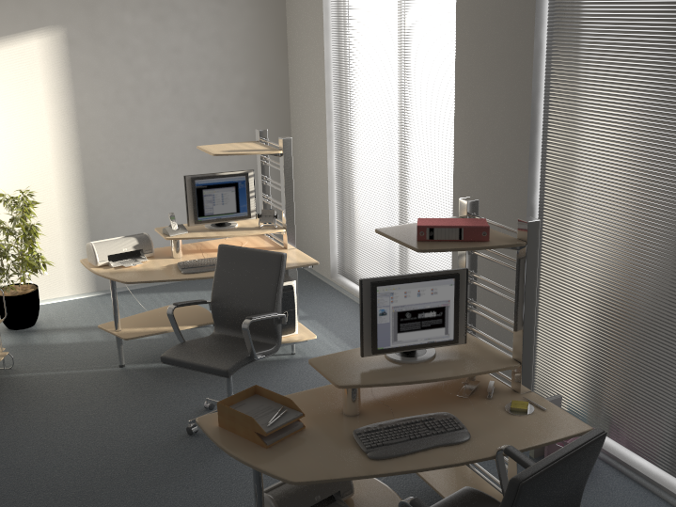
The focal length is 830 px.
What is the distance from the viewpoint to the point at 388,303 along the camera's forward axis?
377cm

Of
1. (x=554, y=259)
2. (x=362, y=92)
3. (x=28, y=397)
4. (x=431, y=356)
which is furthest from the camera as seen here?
(x=362, y=92)

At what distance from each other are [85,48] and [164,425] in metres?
3.49

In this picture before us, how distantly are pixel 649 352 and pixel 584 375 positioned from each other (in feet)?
1.90

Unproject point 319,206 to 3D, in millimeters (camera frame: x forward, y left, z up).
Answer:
(7748, 171, 435)

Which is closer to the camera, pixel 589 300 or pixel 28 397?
pixel 589 300

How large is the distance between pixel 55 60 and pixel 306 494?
188 inches

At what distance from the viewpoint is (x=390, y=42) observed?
6260mm

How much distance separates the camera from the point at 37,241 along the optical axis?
6.89 metres

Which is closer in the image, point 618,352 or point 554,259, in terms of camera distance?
point 618,352

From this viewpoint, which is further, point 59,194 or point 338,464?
point 59,194

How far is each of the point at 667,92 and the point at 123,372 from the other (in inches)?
160

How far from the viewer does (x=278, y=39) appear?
7.79m

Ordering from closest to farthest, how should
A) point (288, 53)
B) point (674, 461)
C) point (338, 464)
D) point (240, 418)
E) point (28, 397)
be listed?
1. point (338, 464)
2. point (240, 418)
3. point (674, 461)
4. point (28, 397)
5. point (288, 53)

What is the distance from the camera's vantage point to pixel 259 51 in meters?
7.75

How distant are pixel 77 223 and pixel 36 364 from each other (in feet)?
5.35

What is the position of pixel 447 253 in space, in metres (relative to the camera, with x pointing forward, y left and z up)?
(6.01, -0.79, 0.00)

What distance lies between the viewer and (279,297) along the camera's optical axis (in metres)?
5.08

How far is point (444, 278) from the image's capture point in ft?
12.5

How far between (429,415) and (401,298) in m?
0.54

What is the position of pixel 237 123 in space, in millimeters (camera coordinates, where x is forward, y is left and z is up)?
(7826, 930, 1205)

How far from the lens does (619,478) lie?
176 inches

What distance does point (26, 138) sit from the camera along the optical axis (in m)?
7.06
